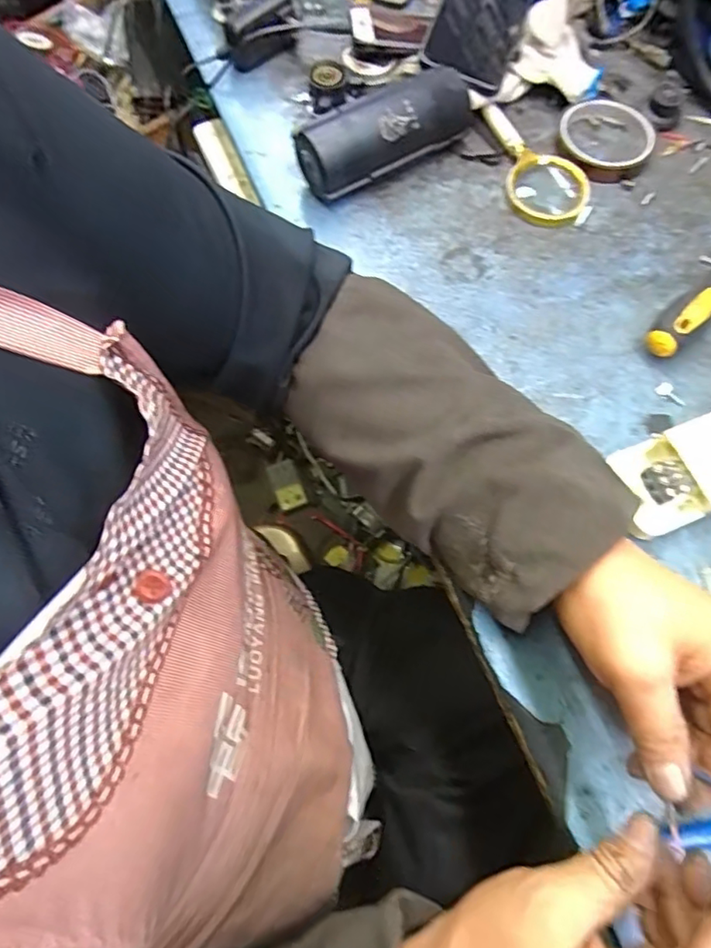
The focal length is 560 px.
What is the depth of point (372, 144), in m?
0.451
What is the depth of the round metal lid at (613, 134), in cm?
51.9
